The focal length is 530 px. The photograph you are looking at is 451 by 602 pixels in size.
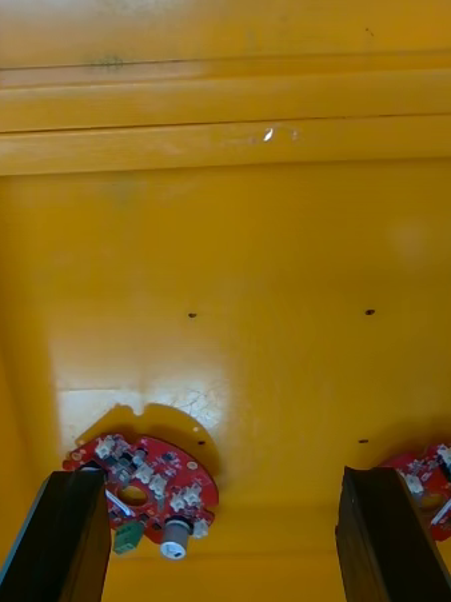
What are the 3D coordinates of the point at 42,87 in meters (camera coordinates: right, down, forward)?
(-0.063, -0.073, 0.171)

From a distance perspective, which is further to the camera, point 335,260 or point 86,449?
point 86,449

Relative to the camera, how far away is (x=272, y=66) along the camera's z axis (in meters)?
0.223

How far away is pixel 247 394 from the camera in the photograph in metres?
0.306

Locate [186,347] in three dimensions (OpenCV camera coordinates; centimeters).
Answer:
(-2.2, 2.5, 29.2)

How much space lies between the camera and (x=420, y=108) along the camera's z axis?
0.568ft

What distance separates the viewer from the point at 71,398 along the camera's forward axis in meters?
0.308

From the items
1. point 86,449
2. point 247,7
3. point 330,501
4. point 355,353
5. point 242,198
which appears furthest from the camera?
point 330,501

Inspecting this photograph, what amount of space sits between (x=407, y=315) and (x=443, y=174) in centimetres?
7.8

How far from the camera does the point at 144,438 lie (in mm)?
303

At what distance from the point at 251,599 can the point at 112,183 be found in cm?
26.6

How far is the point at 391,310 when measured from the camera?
28.1 centimetres

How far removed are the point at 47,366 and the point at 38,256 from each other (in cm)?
6.6

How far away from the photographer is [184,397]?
1.007 feet

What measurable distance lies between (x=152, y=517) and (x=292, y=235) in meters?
0.196

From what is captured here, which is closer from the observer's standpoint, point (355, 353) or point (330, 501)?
point (355, 353)

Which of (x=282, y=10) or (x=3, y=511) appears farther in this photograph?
(x=3, y=511)

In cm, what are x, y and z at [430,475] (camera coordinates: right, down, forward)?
(11.8, 10.0, 31.4)

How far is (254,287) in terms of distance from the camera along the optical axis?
0.903 feet

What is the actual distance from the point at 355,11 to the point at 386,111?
7.5 cm

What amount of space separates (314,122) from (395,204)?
0.315 feet

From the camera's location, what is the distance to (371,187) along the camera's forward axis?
0.823 feet

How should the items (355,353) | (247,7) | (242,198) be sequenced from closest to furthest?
(247,7) → (242,198) → (355,353)
